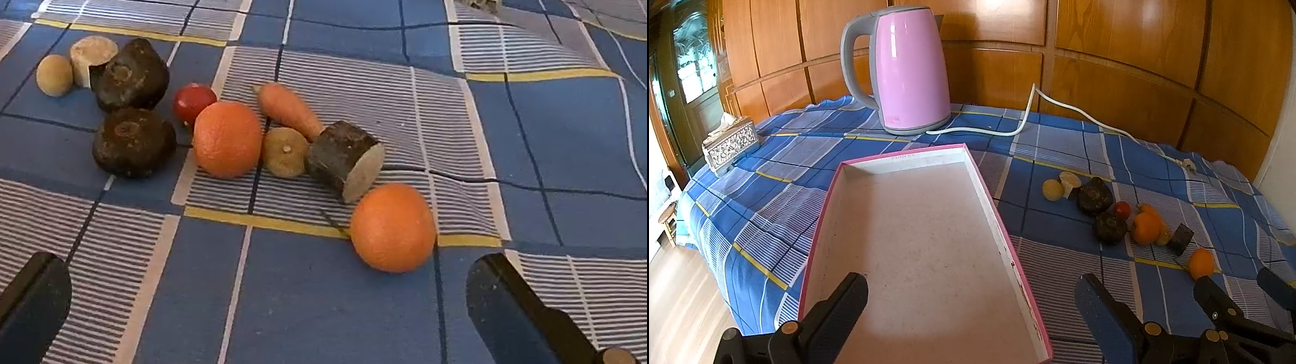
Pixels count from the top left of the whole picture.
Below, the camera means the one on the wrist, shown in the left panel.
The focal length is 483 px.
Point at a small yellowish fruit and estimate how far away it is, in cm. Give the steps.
Pixel: (284, 151)
Edges: (282, 178), (287, 127)
Size in pixels = √((287 - 282)² + (178 - 127)²) = 51 px
Real size ≈ 2.6 cm
Distance = focal length · real size / size in pixels = 483 · 2.6 / 51 = 24.6 cm
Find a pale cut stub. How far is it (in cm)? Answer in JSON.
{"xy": [92, 58], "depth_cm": 29.4}
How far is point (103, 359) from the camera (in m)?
0.167
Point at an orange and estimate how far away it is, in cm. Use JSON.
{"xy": [392, 226], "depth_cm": 19.7}
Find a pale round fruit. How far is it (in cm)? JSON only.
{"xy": [55, 75], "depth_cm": 28.6}
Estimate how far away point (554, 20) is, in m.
0.418
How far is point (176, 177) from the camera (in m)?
0.251
